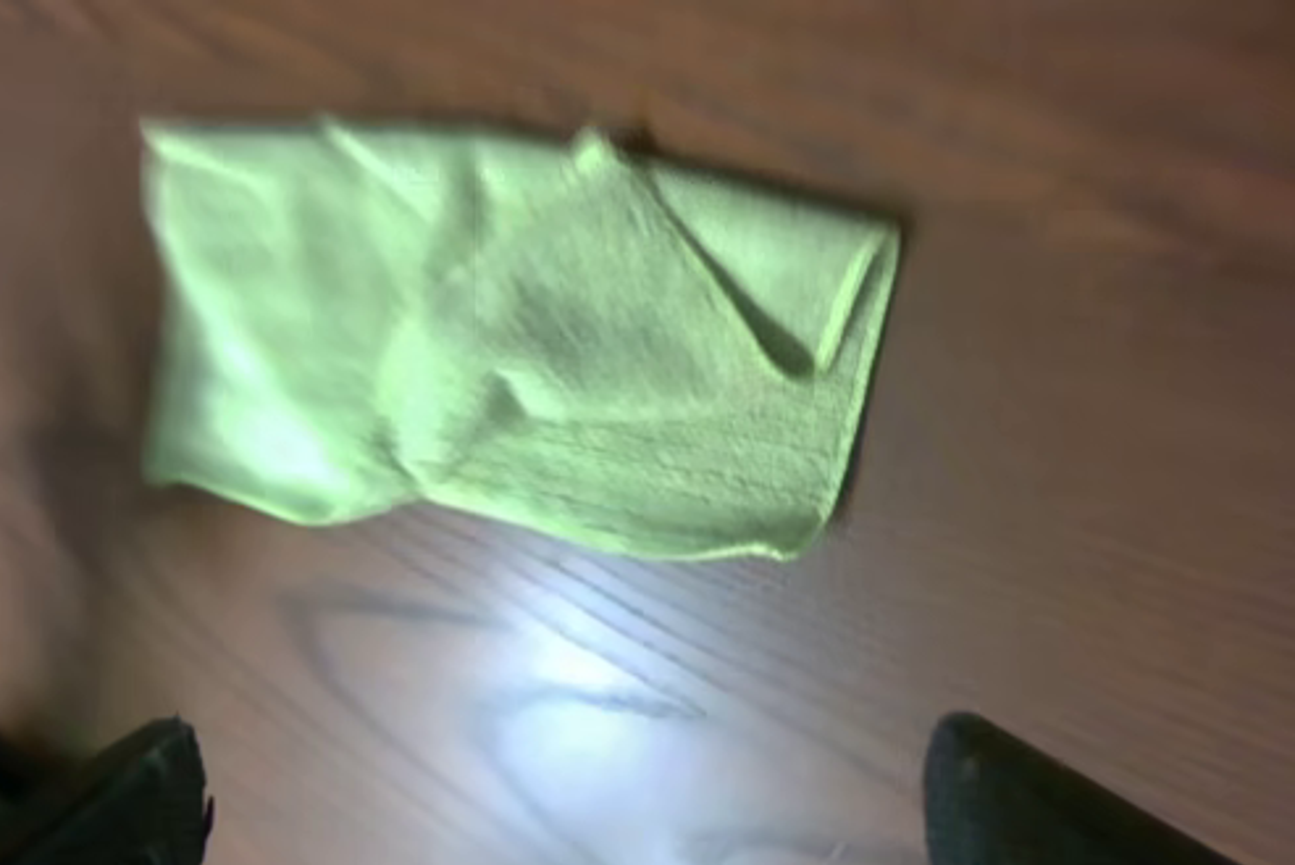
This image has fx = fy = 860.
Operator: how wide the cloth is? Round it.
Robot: ~13 cm.
